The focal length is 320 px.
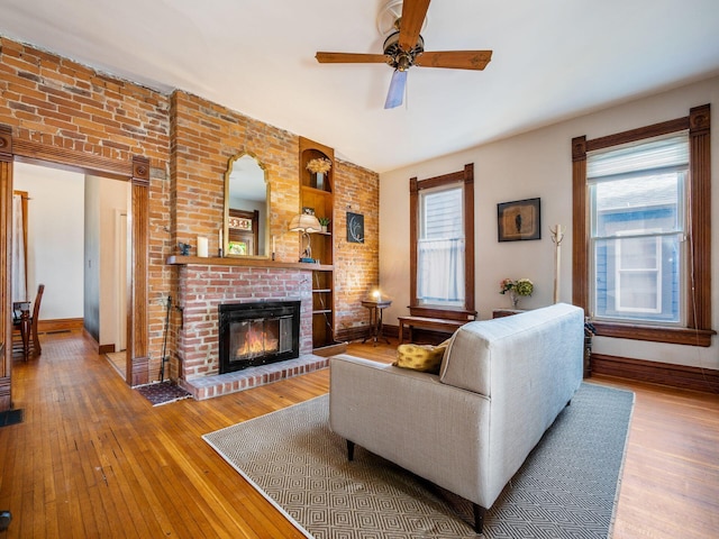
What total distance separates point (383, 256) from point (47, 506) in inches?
198

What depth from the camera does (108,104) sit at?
10.1 feet

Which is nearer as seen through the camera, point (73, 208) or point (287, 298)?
point (287, 298)

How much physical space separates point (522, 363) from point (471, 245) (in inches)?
133

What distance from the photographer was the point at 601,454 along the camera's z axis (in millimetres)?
2072

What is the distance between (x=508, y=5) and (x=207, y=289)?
139 inches

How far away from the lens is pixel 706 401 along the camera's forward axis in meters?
2.95

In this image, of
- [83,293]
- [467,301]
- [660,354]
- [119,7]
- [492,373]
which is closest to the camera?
[492,373]

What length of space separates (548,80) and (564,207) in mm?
1541

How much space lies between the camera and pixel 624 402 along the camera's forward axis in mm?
2910

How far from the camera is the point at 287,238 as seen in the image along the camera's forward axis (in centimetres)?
427

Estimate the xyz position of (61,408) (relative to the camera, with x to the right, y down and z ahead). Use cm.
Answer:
(-252, 117, 270)

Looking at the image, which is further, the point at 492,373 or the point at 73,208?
the point at 73,208

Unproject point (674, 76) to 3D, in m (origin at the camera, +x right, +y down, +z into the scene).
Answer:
(3.07, -1.88, 3.12)

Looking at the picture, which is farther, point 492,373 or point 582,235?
point 582,235

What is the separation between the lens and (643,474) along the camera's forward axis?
1.87 meters

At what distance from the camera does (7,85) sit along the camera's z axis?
8.55 ft

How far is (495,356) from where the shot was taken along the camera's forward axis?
139cm

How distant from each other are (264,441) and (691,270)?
4.33m

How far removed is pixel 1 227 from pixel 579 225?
5.69m

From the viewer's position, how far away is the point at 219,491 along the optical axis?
1.70 m

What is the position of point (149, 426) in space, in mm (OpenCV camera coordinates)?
(-1589, 1189, 2430)

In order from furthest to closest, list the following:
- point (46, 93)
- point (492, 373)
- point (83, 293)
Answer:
point (83, 293) → point (46, 93) → point (492, 373)
